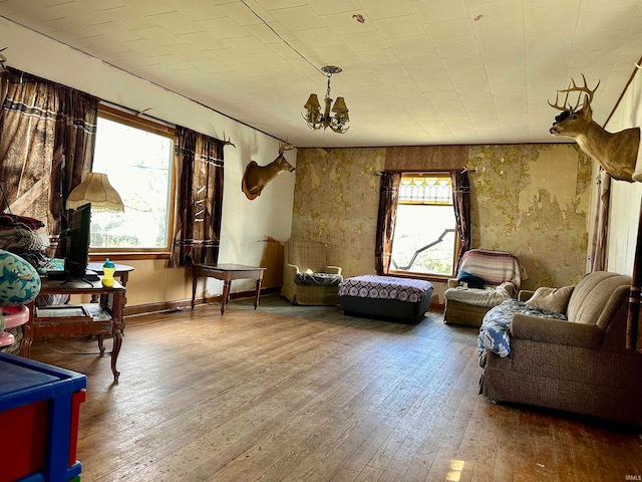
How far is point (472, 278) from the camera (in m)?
6.531
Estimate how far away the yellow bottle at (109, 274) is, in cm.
319.3
